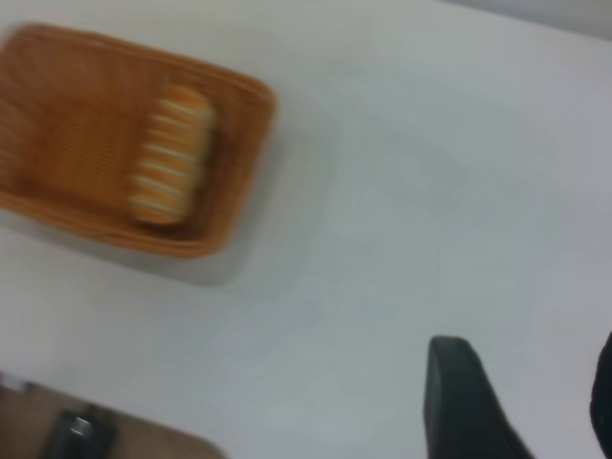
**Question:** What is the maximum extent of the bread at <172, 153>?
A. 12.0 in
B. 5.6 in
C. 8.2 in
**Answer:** B

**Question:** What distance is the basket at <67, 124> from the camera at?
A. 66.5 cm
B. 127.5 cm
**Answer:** A

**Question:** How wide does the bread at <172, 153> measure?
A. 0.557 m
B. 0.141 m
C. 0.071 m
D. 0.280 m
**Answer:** C

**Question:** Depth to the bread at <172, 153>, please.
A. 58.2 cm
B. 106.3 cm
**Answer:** A

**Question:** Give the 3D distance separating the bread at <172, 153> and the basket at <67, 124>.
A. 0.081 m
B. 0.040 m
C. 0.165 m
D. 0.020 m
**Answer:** C

